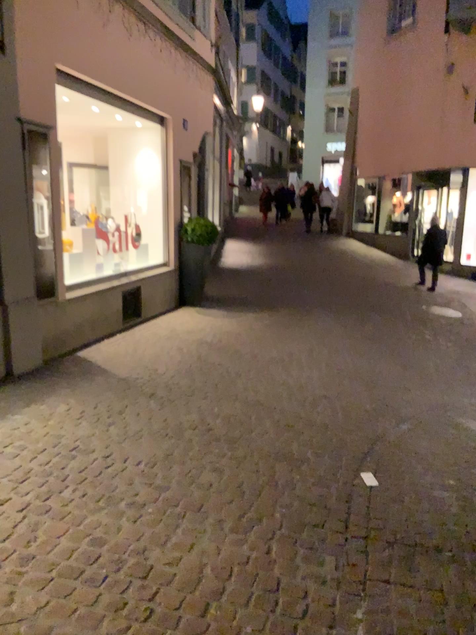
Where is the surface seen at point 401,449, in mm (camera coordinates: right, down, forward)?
(1138, 957, 3666)

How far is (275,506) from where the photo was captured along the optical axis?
2.69 m

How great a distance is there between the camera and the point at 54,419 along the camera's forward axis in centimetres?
354

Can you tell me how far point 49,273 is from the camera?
15.4ft

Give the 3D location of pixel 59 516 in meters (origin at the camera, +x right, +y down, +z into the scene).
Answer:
(-0.81, 0.94, 2.42)

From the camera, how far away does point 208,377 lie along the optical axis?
4867 mm

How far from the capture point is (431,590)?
2.11 metres

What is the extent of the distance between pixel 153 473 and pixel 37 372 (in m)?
2.00

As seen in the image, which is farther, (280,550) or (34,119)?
(34,119)

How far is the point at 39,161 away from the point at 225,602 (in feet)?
12.5

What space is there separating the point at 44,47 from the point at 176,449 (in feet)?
11.9

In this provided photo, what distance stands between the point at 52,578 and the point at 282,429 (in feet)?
6.91

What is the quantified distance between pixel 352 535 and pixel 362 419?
1.85 m

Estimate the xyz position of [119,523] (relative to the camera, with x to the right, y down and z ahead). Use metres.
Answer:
(-0.53, 0.96, 2.40)

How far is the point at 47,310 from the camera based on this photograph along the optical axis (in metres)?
4.62

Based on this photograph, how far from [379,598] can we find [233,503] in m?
0.85

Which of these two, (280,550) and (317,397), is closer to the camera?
(280,550)

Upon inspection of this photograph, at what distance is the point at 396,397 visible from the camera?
4.97 m

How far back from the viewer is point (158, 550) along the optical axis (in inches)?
87.7

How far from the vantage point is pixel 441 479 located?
318 centimetres
